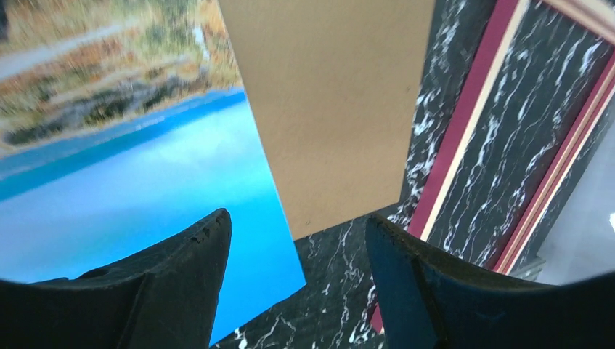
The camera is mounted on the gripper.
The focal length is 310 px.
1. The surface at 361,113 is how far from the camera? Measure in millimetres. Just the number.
253
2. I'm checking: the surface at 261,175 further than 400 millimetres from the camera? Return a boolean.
False
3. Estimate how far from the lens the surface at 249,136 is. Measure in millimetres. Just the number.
210
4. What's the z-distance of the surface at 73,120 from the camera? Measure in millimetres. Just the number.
155
